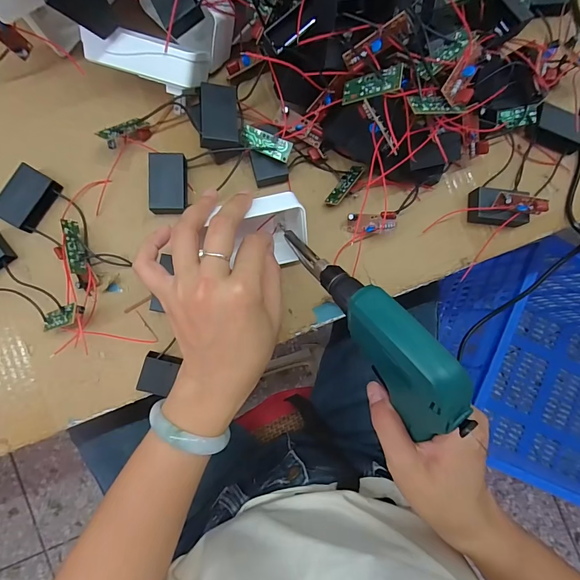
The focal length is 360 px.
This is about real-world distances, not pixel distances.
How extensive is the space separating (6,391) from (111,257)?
5.37 inches

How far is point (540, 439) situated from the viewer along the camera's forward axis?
3.579ft

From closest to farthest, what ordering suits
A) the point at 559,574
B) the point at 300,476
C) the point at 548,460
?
1. the point at 559,574
2. the point at 300,476
3. the point at 548,460

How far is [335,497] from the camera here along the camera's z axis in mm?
330

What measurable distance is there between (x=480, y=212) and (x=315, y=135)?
0.530 ft

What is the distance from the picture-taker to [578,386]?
3.623 ft

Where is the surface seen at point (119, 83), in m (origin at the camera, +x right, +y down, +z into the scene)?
(-0.153, -0.185, 0.326)

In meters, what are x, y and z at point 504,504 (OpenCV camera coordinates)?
(0.631, 0.631, 1.071)

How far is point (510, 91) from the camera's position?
1.088ft

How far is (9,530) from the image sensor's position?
3.151ft

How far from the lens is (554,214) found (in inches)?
13.64

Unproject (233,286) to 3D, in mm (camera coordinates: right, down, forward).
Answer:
(-35, -2, 227)

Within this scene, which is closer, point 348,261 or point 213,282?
point 213,282

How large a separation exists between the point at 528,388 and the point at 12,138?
130.9cm

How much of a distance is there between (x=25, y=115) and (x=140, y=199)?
0.122m

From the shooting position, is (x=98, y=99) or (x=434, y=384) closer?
(x=434, y=384)

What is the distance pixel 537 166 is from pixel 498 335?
1.577 ft

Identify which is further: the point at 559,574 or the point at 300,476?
the point at 300,476

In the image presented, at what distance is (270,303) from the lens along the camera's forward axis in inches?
10.78

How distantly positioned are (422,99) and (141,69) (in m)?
0.215

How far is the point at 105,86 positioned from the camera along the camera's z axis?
1.068 ft

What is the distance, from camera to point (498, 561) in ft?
0.857

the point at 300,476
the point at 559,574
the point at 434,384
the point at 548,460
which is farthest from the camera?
the point at 548,460
